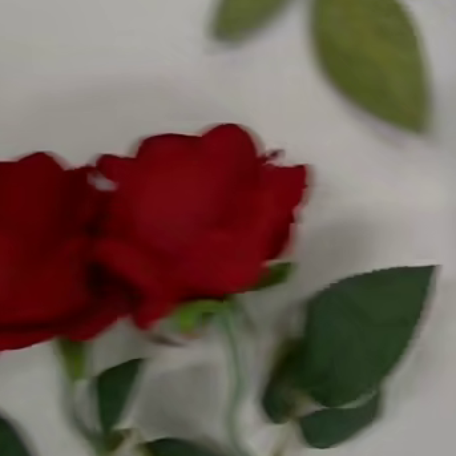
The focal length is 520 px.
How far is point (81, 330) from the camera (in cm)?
21.2
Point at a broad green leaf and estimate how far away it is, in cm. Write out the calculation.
Position in the image: (359, 35)
Opposite edges: (320, 65), (417, 38)
Apparent size = √((417 − 320)² + (65 − 38)²) = 101 px
Real size ≈ 4.1 cm
Distance from the camera = focal length × real size ÷ apparent size = 520 × 4.1 ÷ 101 = 21.1 cm
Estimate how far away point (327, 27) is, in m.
0.22
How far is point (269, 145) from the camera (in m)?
0.23
